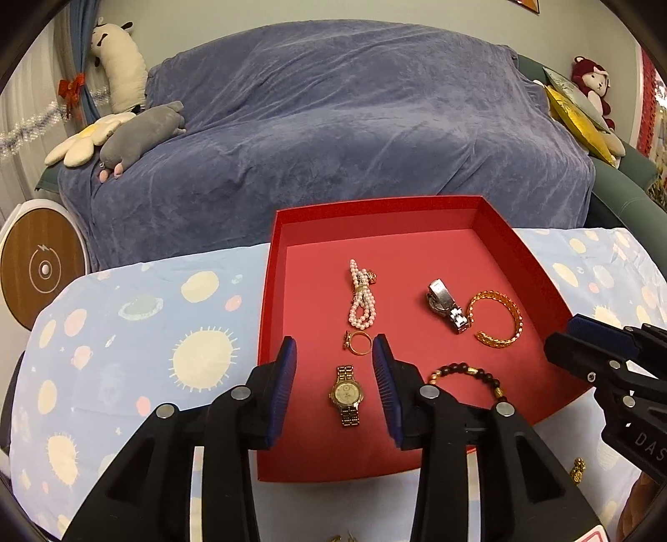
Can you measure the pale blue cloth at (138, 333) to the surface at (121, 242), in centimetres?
Somewhere around 79.9 cm.
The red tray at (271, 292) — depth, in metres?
The depth is 0.198 m.
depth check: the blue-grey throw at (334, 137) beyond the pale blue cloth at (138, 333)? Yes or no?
yes
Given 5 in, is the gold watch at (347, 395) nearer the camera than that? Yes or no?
no
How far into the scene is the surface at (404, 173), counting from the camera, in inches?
25.9 in, roughly.
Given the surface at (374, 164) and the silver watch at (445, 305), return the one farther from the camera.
That's the surface at (374, 164).
